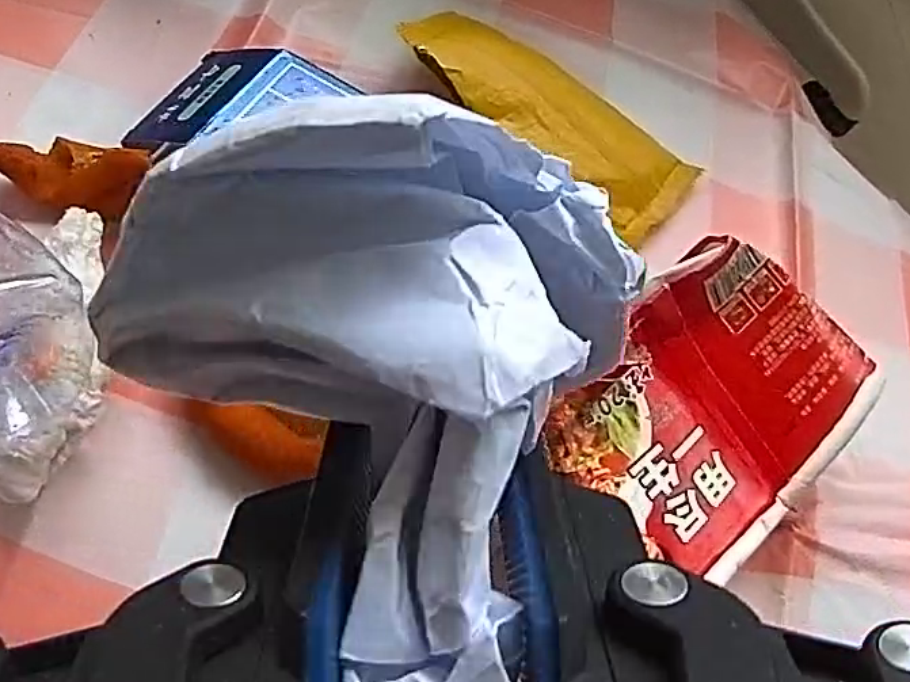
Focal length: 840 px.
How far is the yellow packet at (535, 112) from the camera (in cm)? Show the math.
True span ≈ 13.2 cm
Endpoints: (413, 22), (672, 213)
Span in pixels = √((672 − 413)² + (213 − 22)²) = 322 px
Distance from the camera = focal length × true span / span in pixels = 840 × 13.2 / 322 = 34.4 cm
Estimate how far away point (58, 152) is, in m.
0.273
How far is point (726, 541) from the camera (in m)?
0.227
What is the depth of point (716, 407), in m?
0.249
